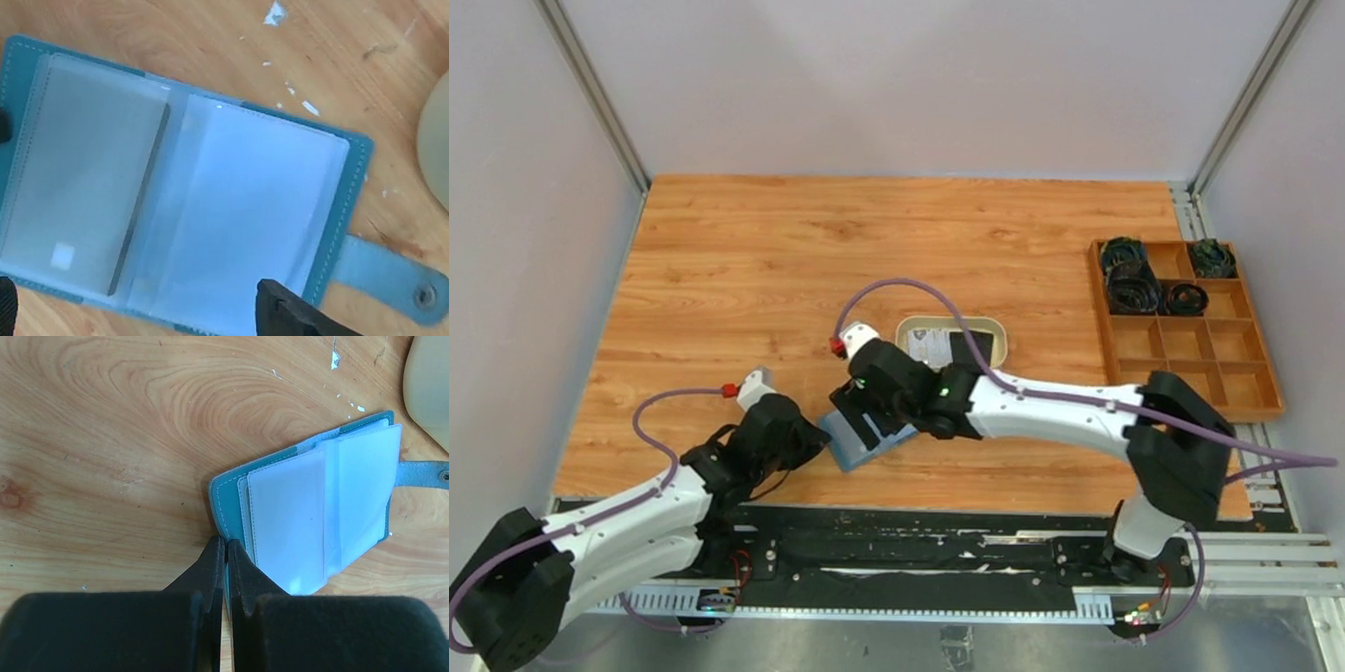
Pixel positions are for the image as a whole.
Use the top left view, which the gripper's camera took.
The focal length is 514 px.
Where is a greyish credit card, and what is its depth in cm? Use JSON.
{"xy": [73, 198], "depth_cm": 22.2}
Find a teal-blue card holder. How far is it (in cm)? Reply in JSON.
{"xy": [167, 204], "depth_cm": 22.1}
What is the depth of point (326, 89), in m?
0.22
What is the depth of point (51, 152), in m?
0.22
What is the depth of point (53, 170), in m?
0.22
